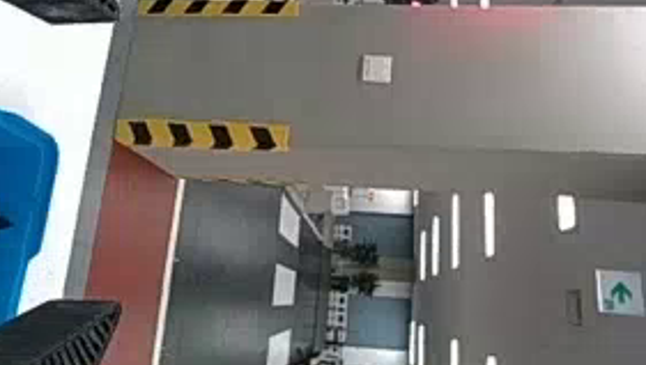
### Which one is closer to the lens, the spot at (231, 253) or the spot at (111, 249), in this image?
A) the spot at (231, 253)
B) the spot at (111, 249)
B) the spot at (111, 249)

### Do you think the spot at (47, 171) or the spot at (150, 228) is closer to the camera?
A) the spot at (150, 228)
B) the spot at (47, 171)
B) the spot at (47, 171)

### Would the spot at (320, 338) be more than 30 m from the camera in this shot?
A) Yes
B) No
B) No

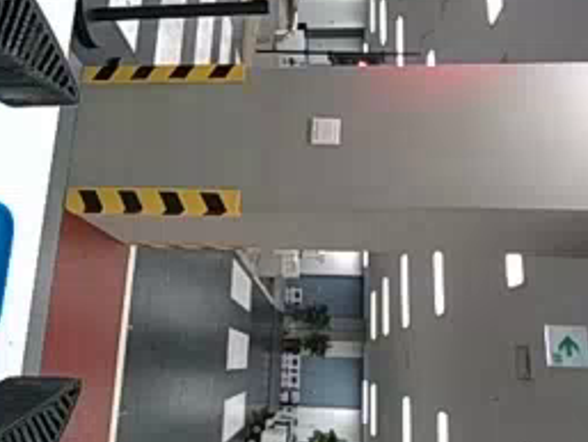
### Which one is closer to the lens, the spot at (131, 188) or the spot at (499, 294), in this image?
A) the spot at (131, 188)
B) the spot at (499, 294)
A) the spot at (131, 188)

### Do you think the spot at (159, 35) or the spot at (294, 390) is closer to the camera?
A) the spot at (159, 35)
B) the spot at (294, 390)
A) the spot at (159, 35)

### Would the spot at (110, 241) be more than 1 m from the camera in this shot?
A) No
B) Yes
B) Yes

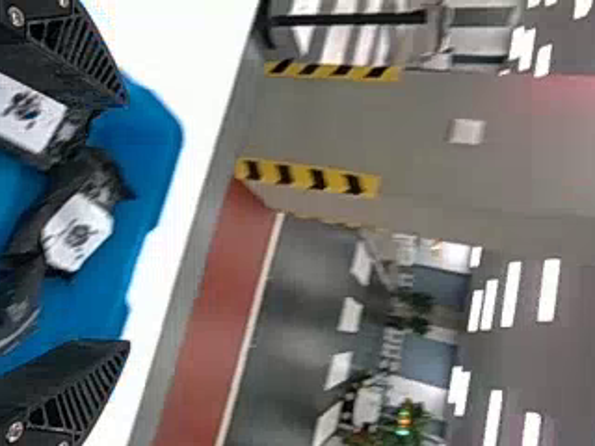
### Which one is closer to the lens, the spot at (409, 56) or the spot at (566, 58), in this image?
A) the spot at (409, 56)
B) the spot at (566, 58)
B) the spot at (566, 58)

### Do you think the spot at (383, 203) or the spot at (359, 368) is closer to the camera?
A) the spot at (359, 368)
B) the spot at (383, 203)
B) the spot at (383, 203)

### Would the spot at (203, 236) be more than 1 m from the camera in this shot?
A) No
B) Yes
B) Yes

